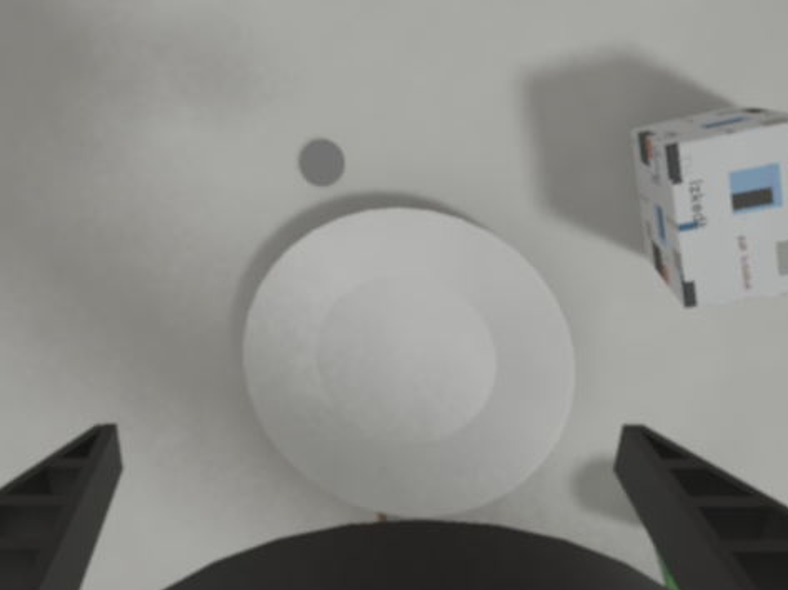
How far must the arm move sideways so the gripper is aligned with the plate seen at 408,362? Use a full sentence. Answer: The side offset from the fingertips to the plate seen at 408,362 works out to 3.9cm right.
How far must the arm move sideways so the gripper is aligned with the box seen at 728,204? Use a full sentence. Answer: The side offset from the fingertips to the box seen at 728,204 works out to 13.4cm right.
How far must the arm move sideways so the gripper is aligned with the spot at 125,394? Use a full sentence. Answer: The side offset from the fingertips to the spot at 125,394 works out to 12.6cm left.
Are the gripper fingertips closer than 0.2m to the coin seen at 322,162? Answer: no
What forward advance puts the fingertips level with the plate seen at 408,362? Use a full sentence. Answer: Projected onto the approach axis, the distance from the fingertips to the plate seen at 408,362 comes to 21.2cm.
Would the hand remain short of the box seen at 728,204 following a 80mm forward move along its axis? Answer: yes
